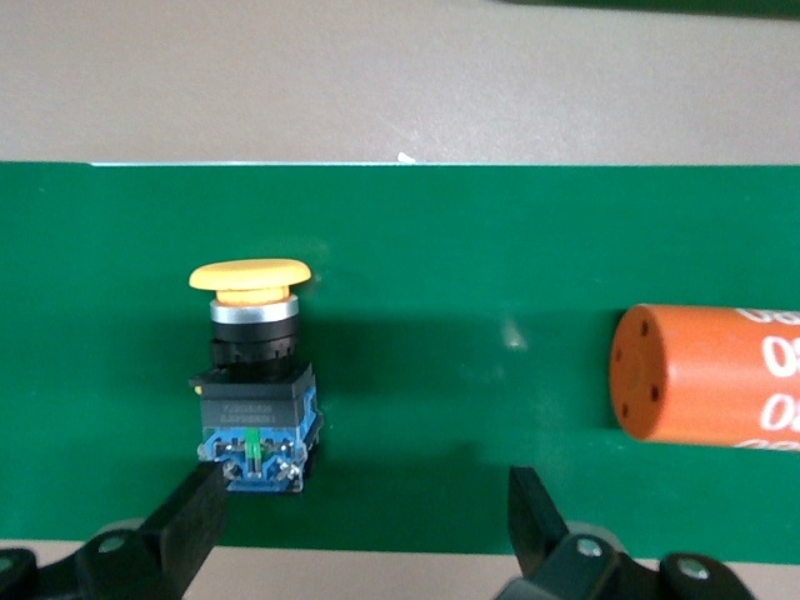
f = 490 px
Tell me the coordinates of the yellow button in the camera's frame of reference, where the axes are x right, y down, z forward, in meters.
(-0.047, -0.007, 0.157)
pos of the cylinder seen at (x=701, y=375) relative to cam, x right, y down, z forward, in meters
(0.084, 0.021, 0.135)
